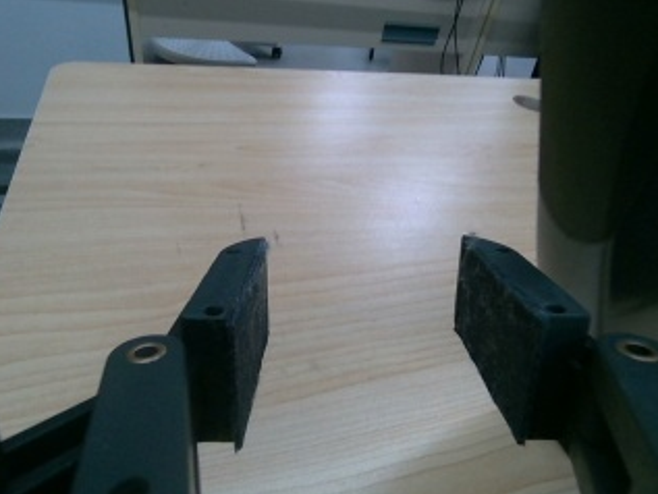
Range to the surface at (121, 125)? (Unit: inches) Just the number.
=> 14.9
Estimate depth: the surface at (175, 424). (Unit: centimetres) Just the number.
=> 5.3
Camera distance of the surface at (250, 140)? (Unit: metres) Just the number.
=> 0.395
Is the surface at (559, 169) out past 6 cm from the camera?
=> Yes.
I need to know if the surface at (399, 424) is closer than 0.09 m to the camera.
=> No.
